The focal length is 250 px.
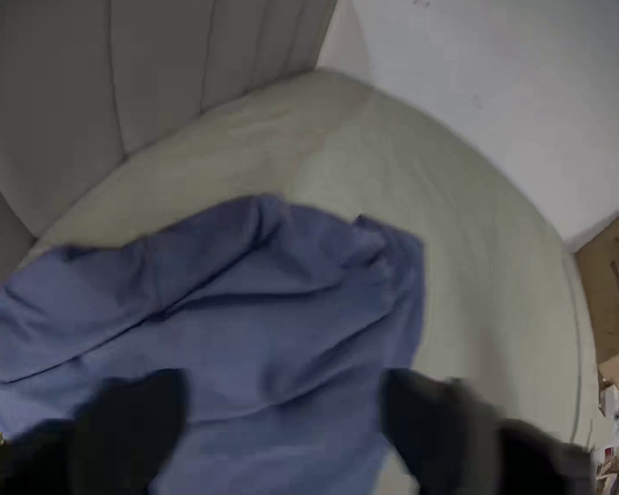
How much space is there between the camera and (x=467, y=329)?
0.802ft

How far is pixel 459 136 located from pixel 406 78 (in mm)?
280

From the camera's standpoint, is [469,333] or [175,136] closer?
[469,333]

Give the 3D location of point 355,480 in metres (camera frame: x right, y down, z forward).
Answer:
(0.041, 0.172, 0.128)

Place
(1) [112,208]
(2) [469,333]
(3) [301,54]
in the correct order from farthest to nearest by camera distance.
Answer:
(3) [301,54] → (2) [469,333] → (1) [112,208]

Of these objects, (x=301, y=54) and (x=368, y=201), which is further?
(x=301, y=54)

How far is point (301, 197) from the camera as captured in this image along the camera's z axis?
0.918ft

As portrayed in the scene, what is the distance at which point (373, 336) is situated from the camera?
206 millimetres

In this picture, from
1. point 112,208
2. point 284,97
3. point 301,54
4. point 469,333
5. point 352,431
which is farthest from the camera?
point 301,54

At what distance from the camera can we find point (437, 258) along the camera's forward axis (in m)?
0.292

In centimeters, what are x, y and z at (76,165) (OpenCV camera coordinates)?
(-25.1, -9.9, 18.0)

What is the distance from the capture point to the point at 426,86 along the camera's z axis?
71.8 centimetres

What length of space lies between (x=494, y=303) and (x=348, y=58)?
90.5cm

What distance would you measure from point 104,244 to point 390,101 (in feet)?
2.529

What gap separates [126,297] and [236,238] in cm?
10.0

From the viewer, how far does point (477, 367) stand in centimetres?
22.0

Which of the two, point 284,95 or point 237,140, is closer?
point 237,140

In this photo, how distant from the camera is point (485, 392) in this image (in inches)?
8.10

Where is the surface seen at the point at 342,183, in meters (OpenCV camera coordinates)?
(0.044, -0.084, 0.317)

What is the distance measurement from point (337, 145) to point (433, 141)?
0.334 m

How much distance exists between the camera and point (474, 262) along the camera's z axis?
0.317m

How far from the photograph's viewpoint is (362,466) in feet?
0.443

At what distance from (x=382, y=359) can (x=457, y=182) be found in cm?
42.0
